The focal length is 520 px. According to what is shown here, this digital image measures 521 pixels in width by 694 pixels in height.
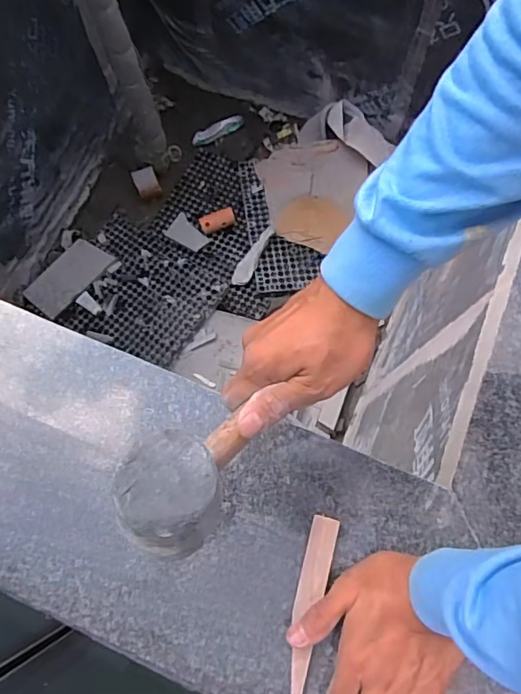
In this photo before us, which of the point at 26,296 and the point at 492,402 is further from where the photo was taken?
the point at 26,296

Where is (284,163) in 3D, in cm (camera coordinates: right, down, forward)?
(8.1, -62.6, 176.9)

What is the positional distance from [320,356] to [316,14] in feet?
4.862

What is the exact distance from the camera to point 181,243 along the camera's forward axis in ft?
5.708

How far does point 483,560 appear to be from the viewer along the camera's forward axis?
326 mm

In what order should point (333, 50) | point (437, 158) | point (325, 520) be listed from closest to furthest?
point (437, 158)
point (325, 520)
point (333, 50)

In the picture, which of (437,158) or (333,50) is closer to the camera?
(437,158)

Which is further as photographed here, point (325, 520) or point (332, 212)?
point (332, 212)

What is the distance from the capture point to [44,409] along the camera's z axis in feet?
1.553

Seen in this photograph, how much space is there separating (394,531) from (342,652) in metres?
0.102

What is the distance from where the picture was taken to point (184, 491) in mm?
277

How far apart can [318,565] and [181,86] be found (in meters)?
1.921

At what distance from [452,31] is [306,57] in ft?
1.478

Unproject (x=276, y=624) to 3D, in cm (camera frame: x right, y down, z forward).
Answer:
(1.3, 22.3, 41.5)

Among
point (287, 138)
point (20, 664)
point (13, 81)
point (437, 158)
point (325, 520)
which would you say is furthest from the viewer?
point (287, 138)

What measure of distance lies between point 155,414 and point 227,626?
0.605 ft

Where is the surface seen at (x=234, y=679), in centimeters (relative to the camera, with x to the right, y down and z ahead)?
(-2.1, 26.0, 40.6)

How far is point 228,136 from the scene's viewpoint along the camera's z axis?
184.6cm

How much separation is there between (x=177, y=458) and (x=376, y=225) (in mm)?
175

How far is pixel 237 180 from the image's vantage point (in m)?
1.799

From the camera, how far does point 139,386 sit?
1.558 feet

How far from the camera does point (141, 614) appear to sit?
42.2 cm

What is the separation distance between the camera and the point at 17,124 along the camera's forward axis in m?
1.407
